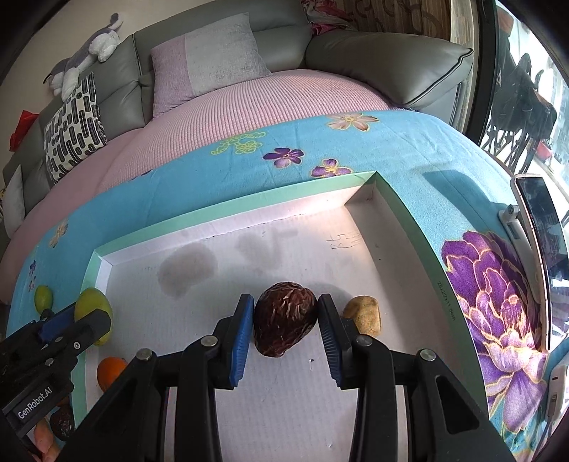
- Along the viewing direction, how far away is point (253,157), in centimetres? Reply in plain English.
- From where the picture was taken, point (253,157) is about 25.2 cm away.
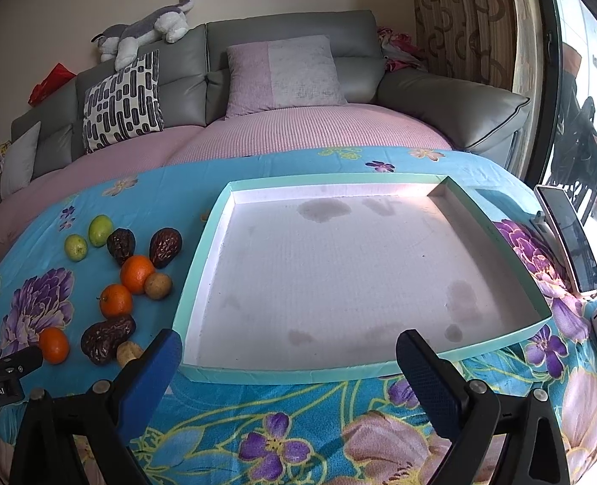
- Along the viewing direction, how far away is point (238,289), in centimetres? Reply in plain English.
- From where the picture was taken, point (238,289) is about 21.5 cm away.
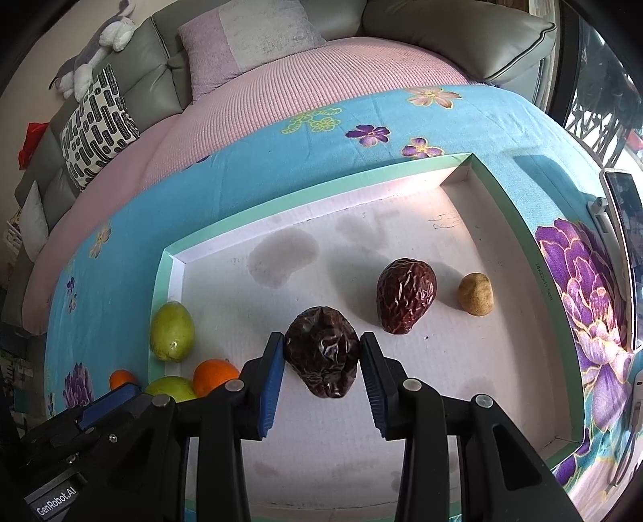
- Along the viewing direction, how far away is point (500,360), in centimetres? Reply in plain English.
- From where the picture was taken, point (500,360) is about 11.9 cm away.
